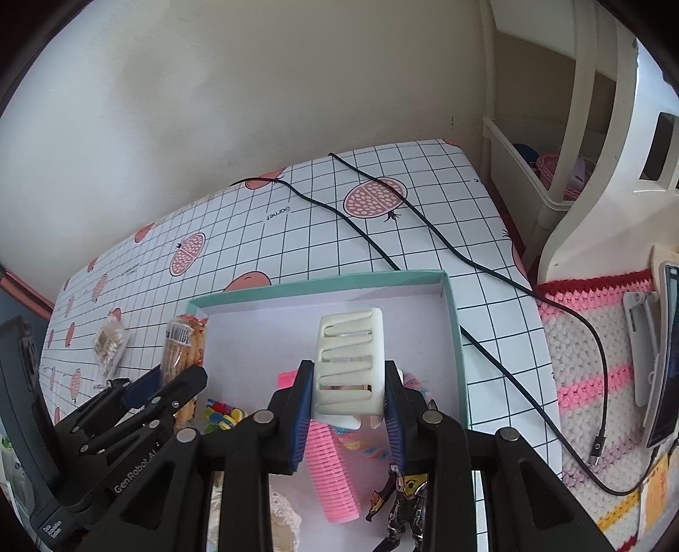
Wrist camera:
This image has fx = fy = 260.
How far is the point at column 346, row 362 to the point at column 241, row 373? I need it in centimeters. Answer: 15.9 cm
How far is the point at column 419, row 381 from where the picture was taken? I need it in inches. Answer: 7.5 in
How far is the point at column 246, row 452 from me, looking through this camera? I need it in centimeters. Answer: 5.4 cm
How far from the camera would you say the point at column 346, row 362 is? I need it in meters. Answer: 0.105 m
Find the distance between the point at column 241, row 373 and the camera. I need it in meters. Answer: 0.223 m
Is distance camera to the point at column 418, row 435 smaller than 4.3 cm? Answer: no
